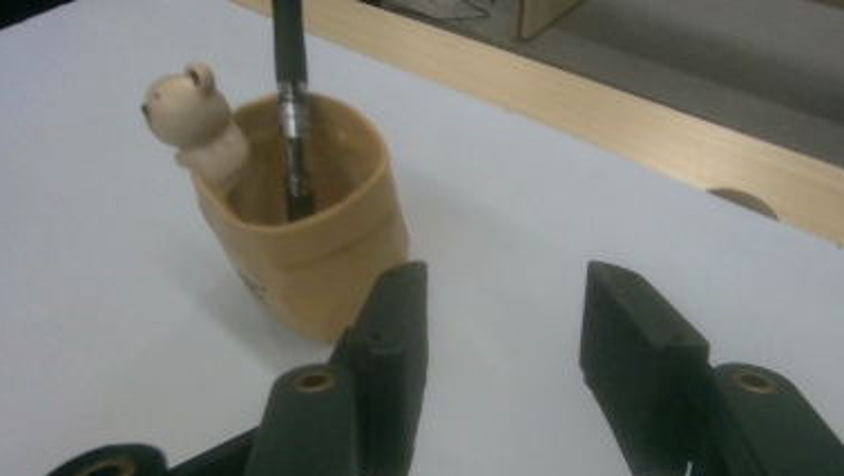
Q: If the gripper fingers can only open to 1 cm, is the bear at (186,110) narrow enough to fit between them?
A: no
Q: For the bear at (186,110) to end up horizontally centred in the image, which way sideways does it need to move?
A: right
